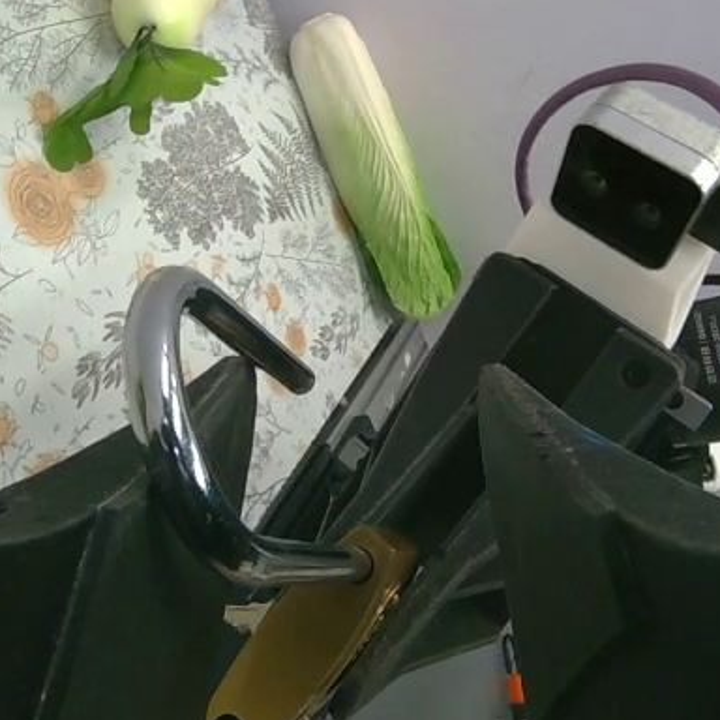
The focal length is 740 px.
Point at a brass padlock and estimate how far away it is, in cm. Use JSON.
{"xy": [317, 627], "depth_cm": 15.0}
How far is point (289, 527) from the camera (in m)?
0.498
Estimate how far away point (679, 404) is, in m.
0.211
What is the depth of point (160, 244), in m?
0.453
